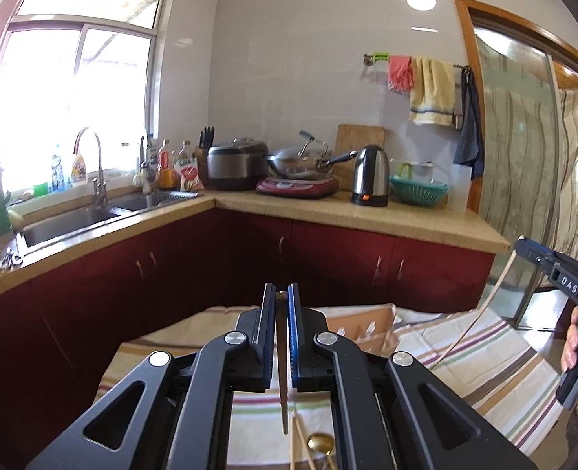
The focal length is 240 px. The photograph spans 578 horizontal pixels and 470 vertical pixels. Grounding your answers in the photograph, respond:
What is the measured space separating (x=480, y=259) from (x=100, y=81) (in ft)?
6.333

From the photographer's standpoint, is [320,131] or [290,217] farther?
[320,131]

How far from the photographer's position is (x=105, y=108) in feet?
3.009

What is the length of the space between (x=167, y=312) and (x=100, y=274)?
332 millimetres

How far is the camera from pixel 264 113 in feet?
4.502

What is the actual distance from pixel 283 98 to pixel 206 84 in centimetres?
64.9

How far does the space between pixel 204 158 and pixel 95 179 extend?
1.954 ft

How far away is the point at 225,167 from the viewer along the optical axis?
1.054m

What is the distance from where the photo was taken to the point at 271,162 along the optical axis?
1.029 metres

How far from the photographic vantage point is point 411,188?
35.44 inches

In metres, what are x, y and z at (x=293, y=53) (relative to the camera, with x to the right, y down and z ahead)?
(0.033, -1.093, 1.164)

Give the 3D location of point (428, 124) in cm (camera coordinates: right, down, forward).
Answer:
(71.8, -55.9, 99.8)

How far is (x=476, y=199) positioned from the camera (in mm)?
973

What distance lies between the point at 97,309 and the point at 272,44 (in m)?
1.651

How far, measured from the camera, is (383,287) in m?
0.774

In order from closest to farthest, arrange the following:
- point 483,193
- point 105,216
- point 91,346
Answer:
point 91,346
point 105,216
point 483,193

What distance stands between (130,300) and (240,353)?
77.4cm

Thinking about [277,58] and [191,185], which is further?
[277,58]

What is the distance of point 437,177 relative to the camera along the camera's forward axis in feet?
3.483

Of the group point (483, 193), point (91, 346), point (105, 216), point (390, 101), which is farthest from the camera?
point (483, 193)

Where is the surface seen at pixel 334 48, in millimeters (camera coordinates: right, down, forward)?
(269, -1053, 1059)

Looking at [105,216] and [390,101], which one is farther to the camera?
[390,101]

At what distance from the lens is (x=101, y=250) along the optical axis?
0.533 m
